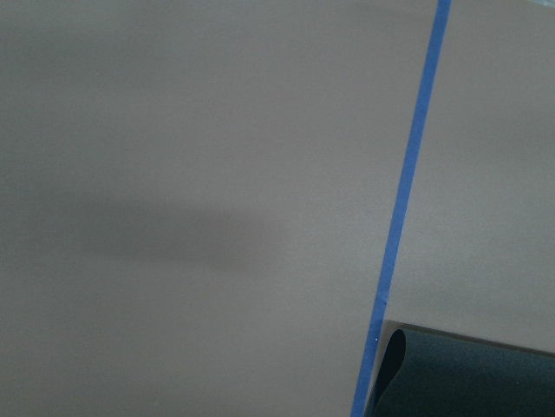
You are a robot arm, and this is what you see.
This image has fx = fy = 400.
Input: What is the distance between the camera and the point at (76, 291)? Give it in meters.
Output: Close to 0.291 m.
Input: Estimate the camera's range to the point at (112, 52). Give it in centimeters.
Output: 28.0 cm.
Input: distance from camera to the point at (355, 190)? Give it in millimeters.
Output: 310 mm from the camera.
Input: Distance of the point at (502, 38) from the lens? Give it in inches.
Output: 12.3 in or so.
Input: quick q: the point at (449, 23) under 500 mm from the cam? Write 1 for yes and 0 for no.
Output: 1
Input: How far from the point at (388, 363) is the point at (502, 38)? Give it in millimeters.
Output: About 272 mm.
